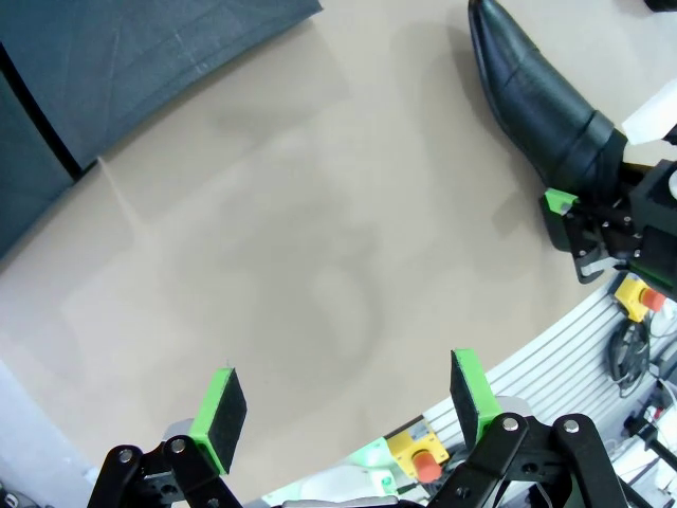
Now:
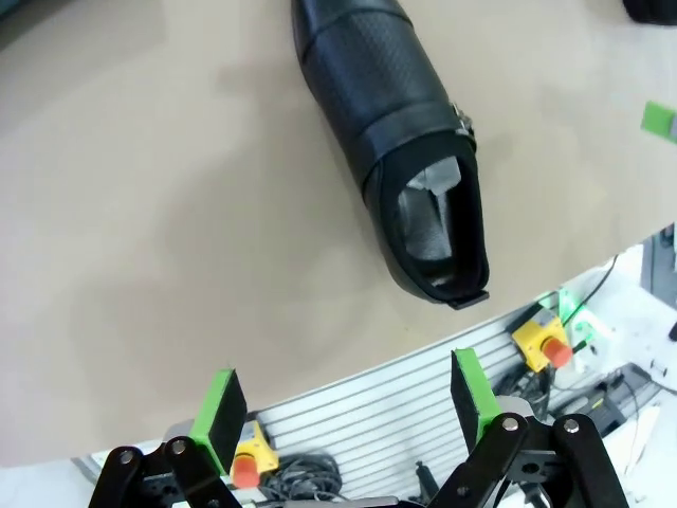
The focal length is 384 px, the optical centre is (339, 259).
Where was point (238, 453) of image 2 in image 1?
[419, 450]
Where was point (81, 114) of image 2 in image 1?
[288, 167]
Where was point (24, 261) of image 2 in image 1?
[237, 309]
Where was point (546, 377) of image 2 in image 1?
[644, 328]
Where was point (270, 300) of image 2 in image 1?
[464, 295]
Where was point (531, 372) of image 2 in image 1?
[633, 325]
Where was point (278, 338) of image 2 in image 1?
[471, 326]
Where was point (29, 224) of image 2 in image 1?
[241, 274]
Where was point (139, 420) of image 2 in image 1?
[351, 433]
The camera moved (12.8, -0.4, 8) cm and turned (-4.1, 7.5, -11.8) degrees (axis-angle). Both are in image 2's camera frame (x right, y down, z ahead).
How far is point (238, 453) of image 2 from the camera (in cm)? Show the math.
Same point in image 1: (419, 450)
Lens distortion: too large to triangulate
Estimated depth: about 47.6 cm
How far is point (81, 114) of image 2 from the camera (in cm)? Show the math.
Same point in image 1: (288, 167)
Lens distortion: too large to triangulate
Estimated depth: about 22.8 cm
